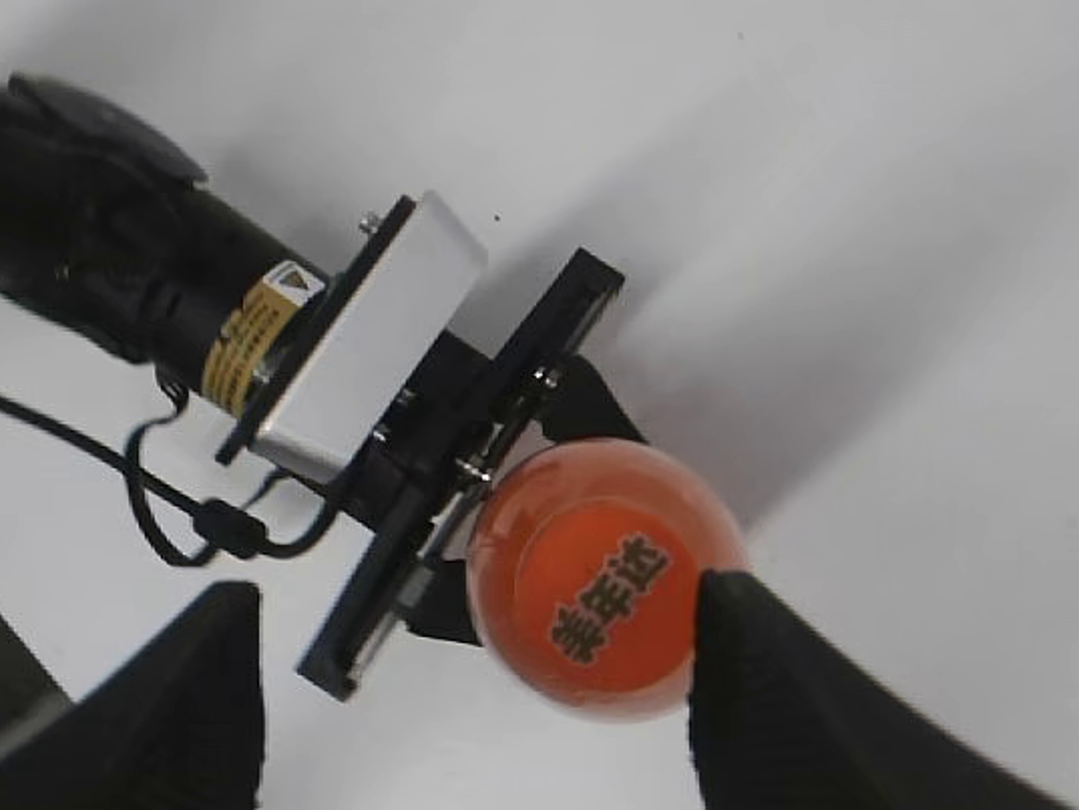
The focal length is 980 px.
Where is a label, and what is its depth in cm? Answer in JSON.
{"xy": [290, 286], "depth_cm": 30.0}
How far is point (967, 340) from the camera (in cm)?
37.2
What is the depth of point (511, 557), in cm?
18.6
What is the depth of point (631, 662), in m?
0.151
